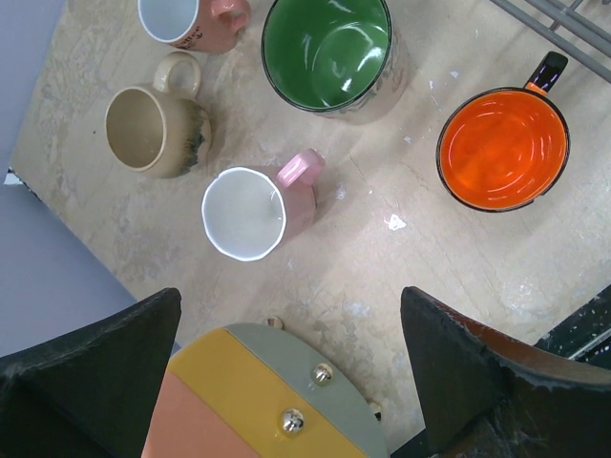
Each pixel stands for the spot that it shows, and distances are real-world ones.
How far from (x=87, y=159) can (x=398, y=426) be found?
548 mm

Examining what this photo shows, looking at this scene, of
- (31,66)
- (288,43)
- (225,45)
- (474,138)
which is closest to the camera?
(288,43)

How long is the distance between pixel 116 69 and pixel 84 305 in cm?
32.9

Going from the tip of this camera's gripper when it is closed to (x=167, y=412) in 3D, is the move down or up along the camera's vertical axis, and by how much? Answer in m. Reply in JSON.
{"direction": "down", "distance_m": 0.109}

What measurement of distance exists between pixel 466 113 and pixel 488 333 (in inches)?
9.03

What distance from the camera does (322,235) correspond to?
42.1 centimetres

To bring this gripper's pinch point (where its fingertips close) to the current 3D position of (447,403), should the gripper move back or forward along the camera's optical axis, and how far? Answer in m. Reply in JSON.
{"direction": "back", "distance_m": 0.048}

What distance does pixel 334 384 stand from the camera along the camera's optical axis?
1.300 ft

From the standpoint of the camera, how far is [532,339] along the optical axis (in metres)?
0.363

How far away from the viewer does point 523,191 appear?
289 mm

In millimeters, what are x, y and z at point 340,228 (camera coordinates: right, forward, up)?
(33, 412, 4)

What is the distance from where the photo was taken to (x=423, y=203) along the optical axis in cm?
37.6

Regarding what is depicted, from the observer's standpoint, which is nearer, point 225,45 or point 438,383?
point 438,383

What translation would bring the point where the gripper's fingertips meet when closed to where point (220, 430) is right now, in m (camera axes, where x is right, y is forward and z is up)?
(-0.061, 0.134, -0.127)

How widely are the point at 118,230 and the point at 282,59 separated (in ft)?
1.200

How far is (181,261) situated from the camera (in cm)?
50.0

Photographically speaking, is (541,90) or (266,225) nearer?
(541,90)

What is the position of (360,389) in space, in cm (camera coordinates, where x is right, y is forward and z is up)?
(6.0, 44.0, -18.7)

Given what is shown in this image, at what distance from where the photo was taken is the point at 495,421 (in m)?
0.075

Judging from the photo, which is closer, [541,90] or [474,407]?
[474,407]

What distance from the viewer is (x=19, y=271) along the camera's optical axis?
50.9 cm

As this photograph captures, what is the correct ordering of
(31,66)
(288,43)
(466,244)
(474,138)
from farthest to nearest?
(31,66) → (466,244) → (474,138) → (288,43)

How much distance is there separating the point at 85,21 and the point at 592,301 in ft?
2.203

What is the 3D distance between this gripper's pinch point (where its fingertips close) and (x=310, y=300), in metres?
0.298

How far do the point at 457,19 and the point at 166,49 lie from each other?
0.331 meters

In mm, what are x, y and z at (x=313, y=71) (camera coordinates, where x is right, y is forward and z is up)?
(3, 371, 162)

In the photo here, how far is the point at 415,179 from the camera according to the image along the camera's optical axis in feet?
1.226
